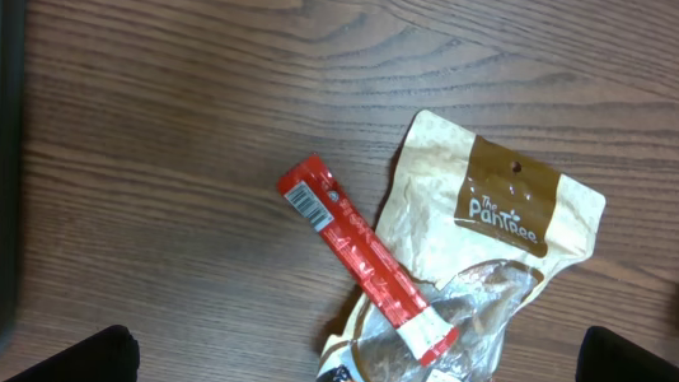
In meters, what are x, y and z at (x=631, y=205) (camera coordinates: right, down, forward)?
(0.218, 0.011, 0.298)

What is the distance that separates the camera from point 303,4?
10.02 inches

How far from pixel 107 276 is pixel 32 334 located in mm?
68

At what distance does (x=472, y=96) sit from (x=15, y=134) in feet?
0.921

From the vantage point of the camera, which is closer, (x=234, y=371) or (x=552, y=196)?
(x=552, y=196)

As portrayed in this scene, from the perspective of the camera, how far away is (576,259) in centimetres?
28.4

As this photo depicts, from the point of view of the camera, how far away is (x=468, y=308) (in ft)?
0.921

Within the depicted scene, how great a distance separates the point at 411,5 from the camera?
0.260 meters

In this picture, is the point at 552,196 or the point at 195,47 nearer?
the point at 195,47

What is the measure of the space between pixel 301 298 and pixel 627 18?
29.2cm

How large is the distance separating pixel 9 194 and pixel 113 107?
0.076 metres

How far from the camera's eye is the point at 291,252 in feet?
0.937

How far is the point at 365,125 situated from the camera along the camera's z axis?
0.272m

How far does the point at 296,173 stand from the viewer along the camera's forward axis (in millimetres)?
272

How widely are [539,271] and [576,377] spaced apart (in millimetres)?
208

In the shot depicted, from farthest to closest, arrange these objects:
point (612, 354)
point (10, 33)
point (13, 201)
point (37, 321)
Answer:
point (37, 321) → point (13, 201) → point (10, 33) → point (612, 354)

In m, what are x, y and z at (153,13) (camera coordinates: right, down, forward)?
(-0.110, -0.105, 0.249)

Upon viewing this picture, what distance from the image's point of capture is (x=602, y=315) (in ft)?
1.035

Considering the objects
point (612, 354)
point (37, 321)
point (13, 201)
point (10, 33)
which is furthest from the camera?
point (37, 321)

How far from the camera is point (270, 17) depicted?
0.834ft

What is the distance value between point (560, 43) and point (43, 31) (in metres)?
0.320

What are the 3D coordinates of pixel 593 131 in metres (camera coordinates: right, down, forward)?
(0.178, -0.042, 0.285)

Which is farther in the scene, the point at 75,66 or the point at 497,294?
the point at 497,294
